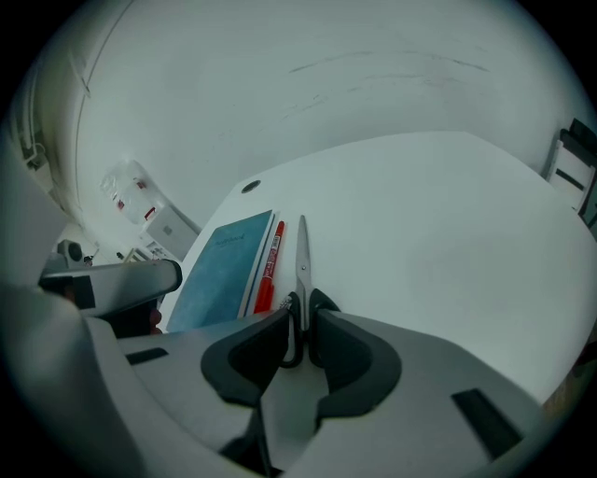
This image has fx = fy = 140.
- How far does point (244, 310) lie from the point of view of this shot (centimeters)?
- The camera is separated from point (244, 310) by 12.9 cm.
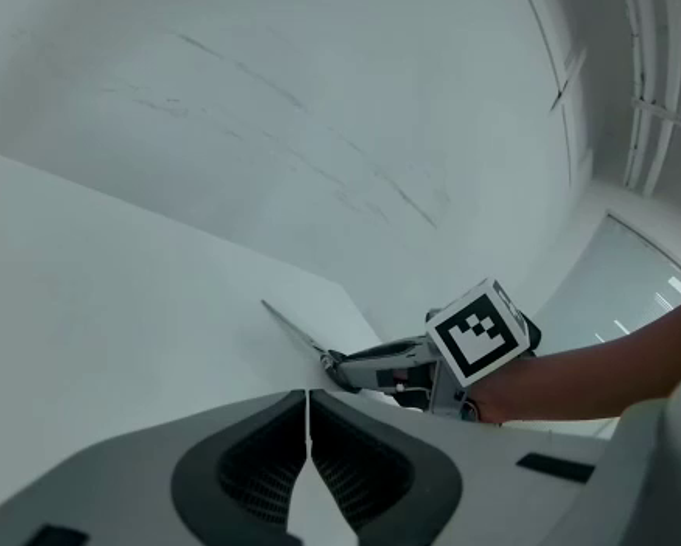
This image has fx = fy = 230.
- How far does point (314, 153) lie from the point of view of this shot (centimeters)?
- The camera is separated from point (314, 153) by 57.9 cm.
